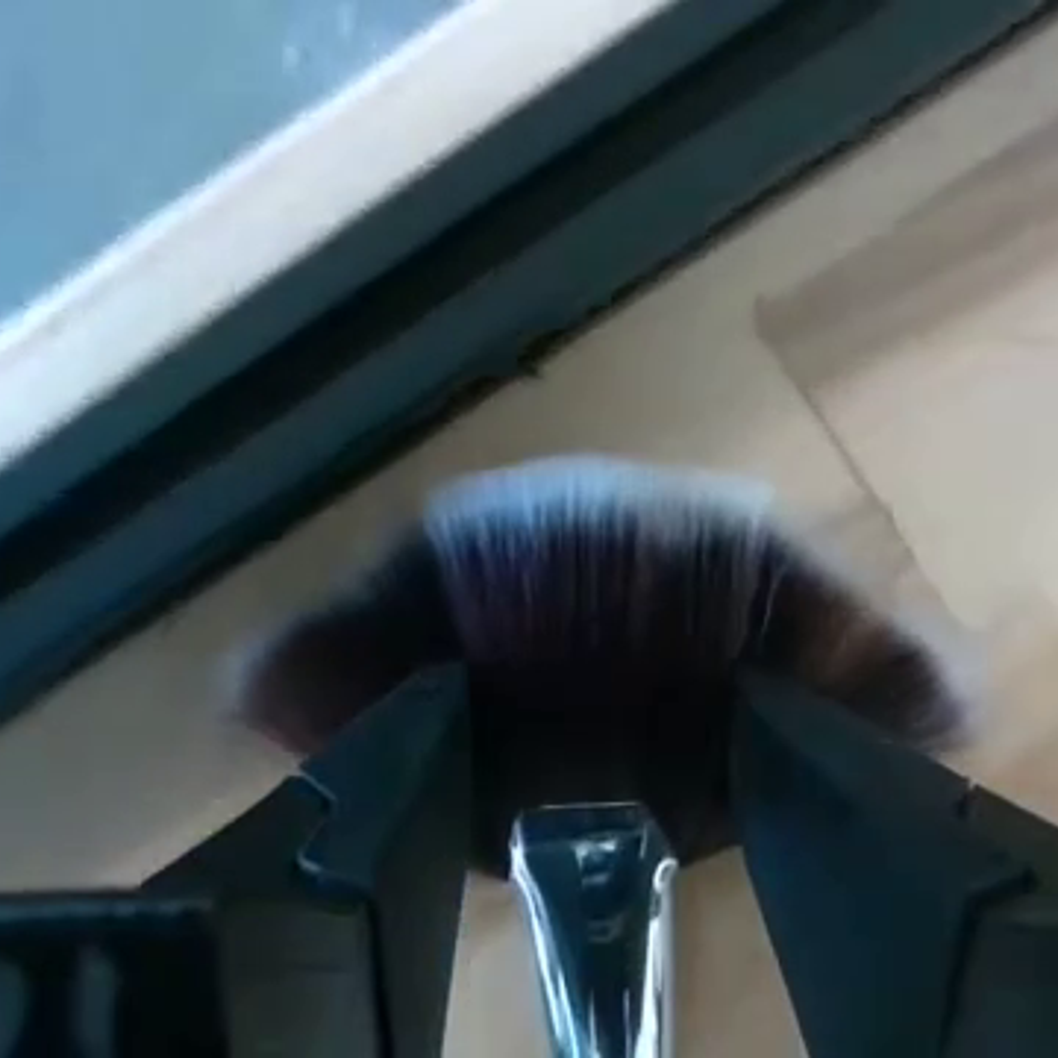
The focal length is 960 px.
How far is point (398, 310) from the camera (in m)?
0.089
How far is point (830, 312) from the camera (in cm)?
10.3
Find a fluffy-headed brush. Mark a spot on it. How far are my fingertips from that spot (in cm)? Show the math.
Where the fingertips would meet: pixel (614, 704), depth: about 11.0 cm
Fluffy-headed brush: pixel (606, 577), depth: about 10.1 cm
Forward = object depth - fingertip depth = 10.1 - 11.0 = -0.9 cm
Right of the fingertips: about -0.2 cm
Down from the fingertips: about -1.5 cm
Total distance = sqrt(forward^2 + right^2 + down^2) = sqrt((-0.9)^2 + (-0.2)^2 + (-1.5)^2) = 1.8 cm
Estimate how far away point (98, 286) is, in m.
0.090
